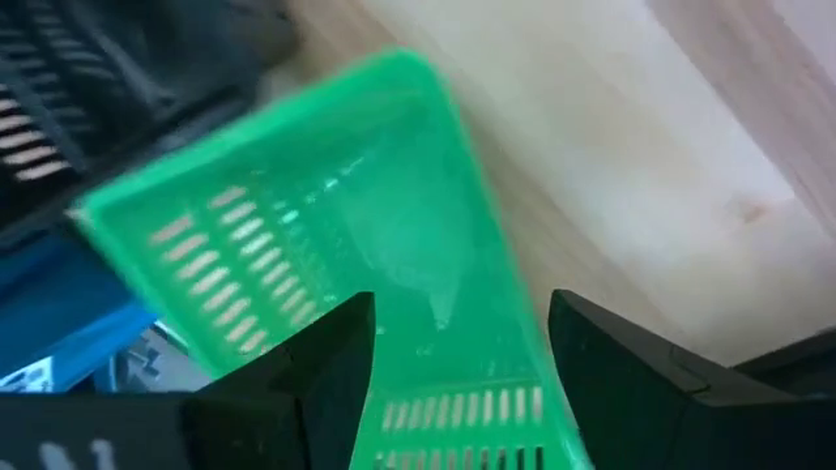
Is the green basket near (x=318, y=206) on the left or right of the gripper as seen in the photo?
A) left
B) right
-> A
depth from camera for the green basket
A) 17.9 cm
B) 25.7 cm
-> A
